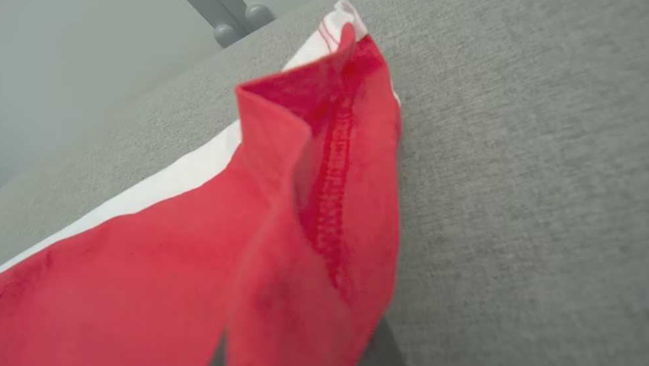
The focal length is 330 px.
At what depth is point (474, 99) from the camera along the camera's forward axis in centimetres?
14.2

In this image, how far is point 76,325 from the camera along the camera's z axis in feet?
0.559

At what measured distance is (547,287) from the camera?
0.339 ft

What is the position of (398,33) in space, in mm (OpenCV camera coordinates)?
(40, -82, 181)

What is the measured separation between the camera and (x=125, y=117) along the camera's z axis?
0.967 feet

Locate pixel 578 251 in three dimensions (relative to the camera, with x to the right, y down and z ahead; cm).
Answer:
(7.6, 2.0, 10.4)

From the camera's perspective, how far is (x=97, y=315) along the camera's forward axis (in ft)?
0.558

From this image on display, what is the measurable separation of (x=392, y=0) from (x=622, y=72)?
0.120 metres

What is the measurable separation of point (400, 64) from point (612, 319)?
0.130 m

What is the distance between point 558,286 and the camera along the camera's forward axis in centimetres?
10.2

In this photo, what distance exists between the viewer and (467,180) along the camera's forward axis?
0.128m

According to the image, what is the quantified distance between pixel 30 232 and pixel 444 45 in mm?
381

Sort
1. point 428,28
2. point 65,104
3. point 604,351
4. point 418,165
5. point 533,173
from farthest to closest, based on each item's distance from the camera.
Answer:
point 65,104 → point 428,28 → point 418,165 → point 533,173 → point 604,351

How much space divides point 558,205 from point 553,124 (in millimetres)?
31

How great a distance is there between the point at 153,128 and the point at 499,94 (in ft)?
0.816

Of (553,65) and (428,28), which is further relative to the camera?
(428,28)

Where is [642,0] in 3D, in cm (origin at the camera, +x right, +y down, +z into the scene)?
(12.3, -7.0, 12.9)

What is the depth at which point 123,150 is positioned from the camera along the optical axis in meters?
0.272

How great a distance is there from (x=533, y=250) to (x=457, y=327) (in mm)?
34

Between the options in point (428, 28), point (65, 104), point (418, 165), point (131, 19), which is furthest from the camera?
point (65, 104)

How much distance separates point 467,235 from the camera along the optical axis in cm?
11.9

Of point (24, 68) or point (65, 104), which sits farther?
point (65, 104)

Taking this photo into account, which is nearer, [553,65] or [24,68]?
[553,65]
